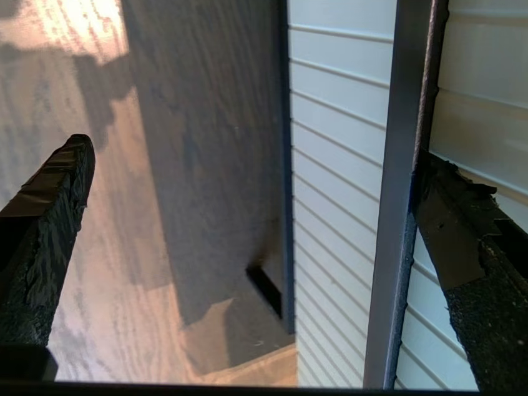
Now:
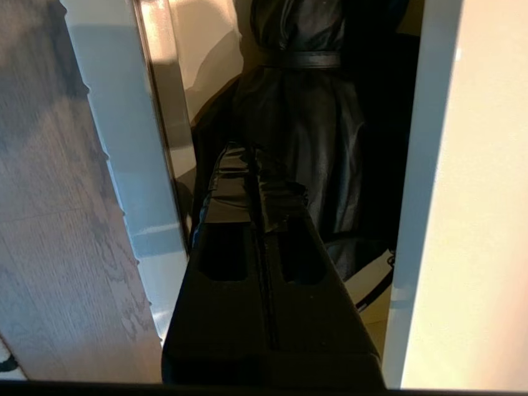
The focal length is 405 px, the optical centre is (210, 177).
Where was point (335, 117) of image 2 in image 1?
out of view
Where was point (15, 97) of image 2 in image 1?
out of view
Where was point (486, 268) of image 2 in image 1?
out of view
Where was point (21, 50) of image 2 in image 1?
out of view
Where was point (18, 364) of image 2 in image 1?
out of view
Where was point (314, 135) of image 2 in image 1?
out of view
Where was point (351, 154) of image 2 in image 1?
out of view
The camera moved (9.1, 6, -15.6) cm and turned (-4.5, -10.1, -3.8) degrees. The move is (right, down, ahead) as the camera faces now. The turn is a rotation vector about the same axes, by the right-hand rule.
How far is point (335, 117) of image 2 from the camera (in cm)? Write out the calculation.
In image 1: out of view, so can't triangulate
Depth by eye ≈ 18.6 cm
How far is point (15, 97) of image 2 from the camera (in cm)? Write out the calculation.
In image 1: out of view, so can't triangulate
Depth by eye ≈ 52.1 cm
